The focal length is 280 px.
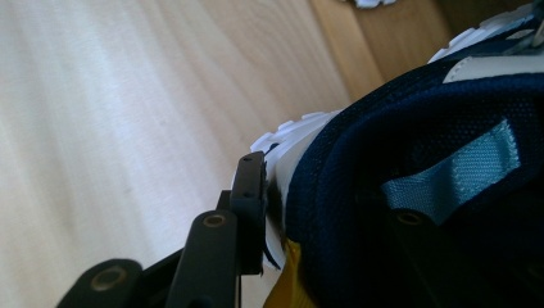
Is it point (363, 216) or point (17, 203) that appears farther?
point (17, 203)

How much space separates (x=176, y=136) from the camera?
0.167 meters

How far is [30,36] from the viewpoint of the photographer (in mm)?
165

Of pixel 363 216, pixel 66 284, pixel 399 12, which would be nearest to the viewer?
pixel 363 216

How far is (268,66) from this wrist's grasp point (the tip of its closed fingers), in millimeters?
88

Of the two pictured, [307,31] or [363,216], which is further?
[307,31]

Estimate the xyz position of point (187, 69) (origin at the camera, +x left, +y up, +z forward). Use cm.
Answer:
(5.0, 5.2, 16.9)

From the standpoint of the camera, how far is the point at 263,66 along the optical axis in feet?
0.565

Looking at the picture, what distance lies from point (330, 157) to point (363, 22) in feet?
0.467

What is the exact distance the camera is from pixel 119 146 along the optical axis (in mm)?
164

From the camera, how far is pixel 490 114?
0.076 meters

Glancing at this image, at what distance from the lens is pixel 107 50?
6.57 inches

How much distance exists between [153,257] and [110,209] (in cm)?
3.7

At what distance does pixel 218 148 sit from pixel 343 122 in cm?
10.7

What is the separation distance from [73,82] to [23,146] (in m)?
0.047

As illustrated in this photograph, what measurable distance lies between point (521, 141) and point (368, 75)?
0.360 feet

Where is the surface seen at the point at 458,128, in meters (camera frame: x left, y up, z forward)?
(-0.053, 0.007, 0.078)

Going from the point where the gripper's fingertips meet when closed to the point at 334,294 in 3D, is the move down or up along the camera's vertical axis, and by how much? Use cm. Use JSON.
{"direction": "down", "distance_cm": 2.6}

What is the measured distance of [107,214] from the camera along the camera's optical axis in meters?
0.162

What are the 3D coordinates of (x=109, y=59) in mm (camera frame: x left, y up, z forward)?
(97, 57, 167)

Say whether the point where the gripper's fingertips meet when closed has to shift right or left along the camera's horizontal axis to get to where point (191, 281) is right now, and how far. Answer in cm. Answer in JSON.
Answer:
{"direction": "left", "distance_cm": 2.4}

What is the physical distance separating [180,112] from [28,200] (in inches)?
3.95

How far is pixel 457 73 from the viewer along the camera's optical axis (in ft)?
0.207

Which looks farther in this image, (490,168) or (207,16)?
(207,16)

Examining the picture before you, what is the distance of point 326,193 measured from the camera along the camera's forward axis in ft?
0.230

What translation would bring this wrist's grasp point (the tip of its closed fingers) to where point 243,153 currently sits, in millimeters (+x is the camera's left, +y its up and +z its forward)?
(26, 9, 56)

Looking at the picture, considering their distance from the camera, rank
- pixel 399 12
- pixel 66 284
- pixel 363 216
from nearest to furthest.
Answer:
pixel 363 216, pixel 66 284, pixel 399 12
